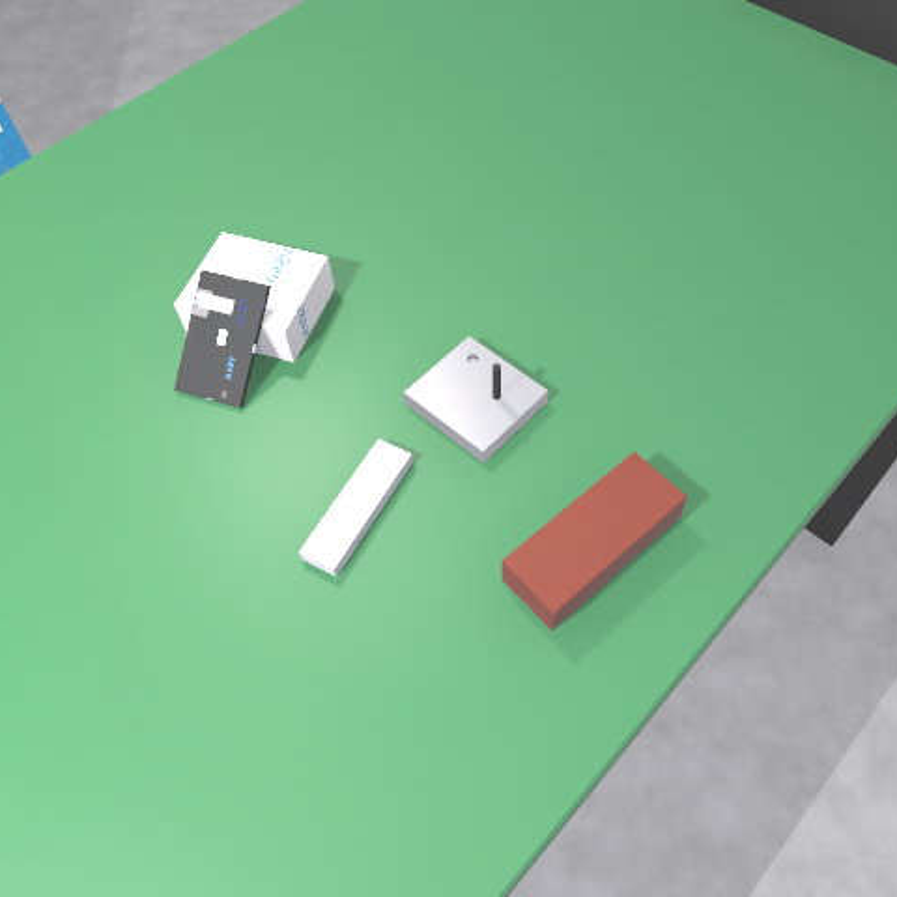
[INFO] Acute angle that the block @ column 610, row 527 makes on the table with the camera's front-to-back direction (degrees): 54
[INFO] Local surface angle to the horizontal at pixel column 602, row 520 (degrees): 0
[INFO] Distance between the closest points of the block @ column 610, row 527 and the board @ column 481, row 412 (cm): 6.6
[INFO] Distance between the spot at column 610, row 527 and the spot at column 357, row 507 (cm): 15.0
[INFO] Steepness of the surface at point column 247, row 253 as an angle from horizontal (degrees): 0
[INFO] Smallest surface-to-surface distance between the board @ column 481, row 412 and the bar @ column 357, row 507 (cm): 2.9
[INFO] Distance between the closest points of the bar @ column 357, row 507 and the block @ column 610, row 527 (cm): 8.6
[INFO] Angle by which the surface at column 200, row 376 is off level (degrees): 35
